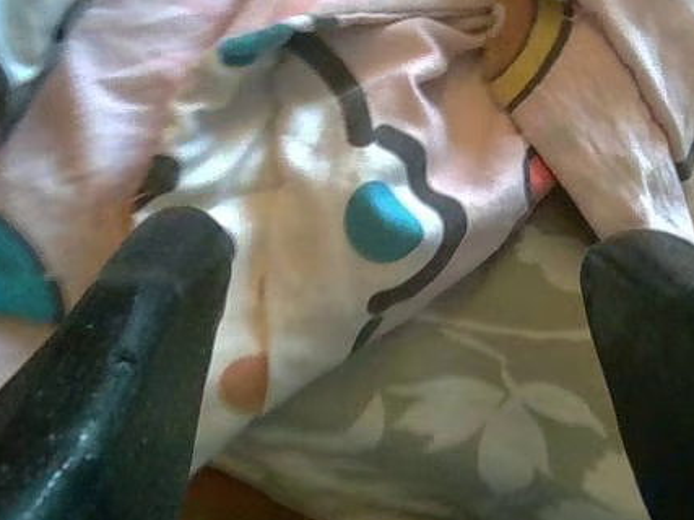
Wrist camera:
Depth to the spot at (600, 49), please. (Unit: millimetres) 240 mm
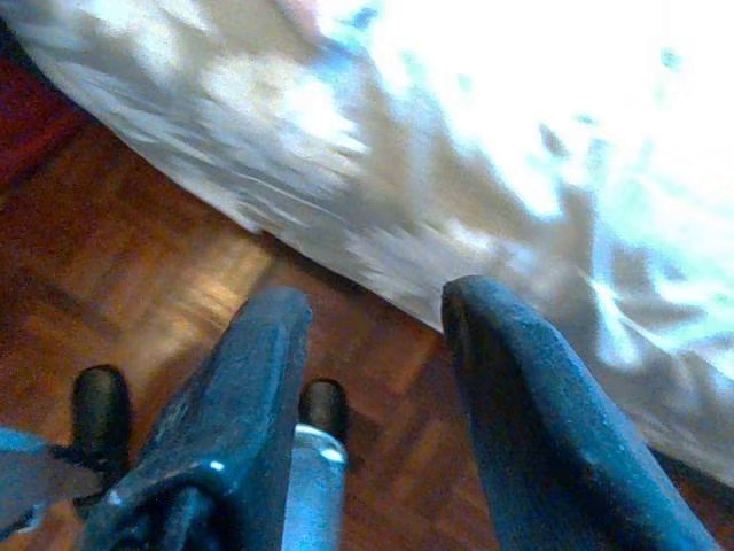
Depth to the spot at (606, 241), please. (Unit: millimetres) 259 mm
